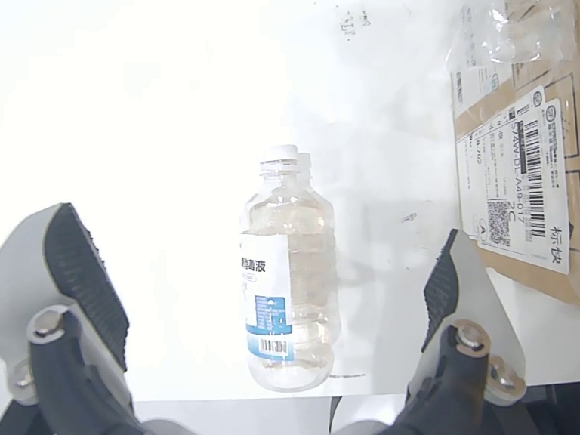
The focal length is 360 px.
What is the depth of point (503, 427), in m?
0.076
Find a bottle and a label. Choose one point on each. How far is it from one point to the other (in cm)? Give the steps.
Bottle: pixel (288, 265), depth ≈ 25.4 cm
Label: pixel (513, 160), depth ≈ 19.0 cm
Gap in the image plane ≈ 13.4 cm
Depth gap = 25.4 - 19.0 = 6.4 cm
Total distance = sqrt(gap in the image plane^2 + depth gap^2) = sqrt(13.4^2 + 6.4^2) = 14.8 cm
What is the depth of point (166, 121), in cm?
32.9
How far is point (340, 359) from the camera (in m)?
0.312
